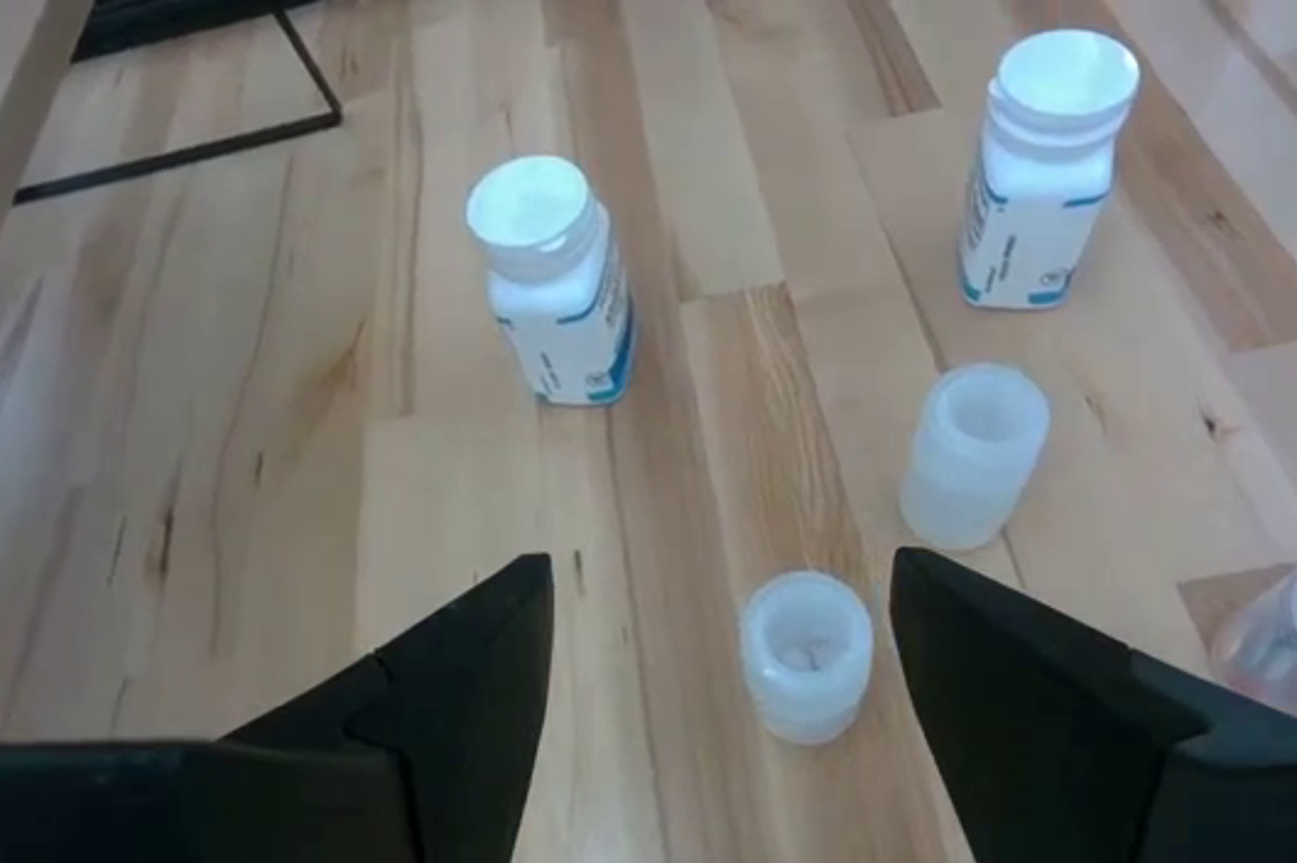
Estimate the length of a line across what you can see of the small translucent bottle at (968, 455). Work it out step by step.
Actual span ≈ 3.0 cm
Opposite edges: (915, 438), (1029, 476)
Span in pixels = √((1029 − 915)² + (476 − 438)²) = 120 px
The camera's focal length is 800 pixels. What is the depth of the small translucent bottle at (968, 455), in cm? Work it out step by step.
Distance = focal length × actual span ÷ span in pixels = 800 × 3.0 ÷ 120 = 20.0 cm
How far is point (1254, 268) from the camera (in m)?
0.284
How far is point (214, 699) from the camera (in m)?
0.269
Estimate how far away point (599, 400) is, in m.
0.298
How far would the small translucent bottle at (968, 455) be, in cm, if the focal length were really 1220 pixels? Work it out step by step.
Distance = focal length × actual span ÷ span in pixels = 1220 × 3.0 ÷ 120 = 30.5 cm
